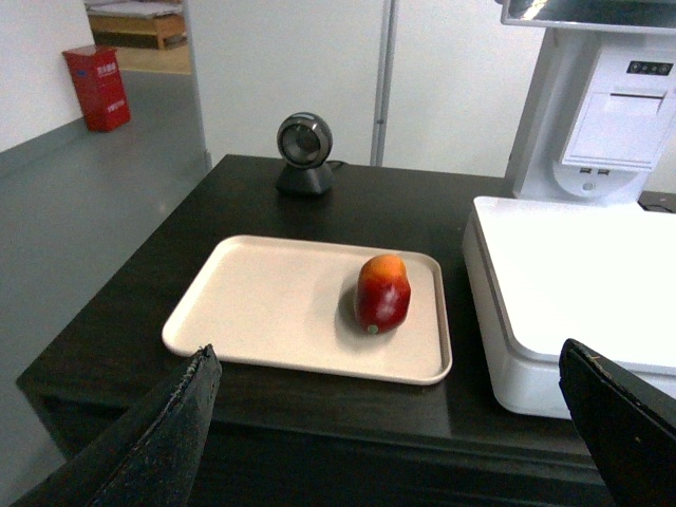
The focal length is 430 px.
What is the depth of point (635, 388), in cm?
8.0
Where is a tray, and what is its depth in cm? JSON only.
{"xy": [268, 300], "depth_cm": 50.5}
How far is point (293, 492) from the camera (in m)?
0.425
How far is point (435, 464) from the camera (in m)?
0.381
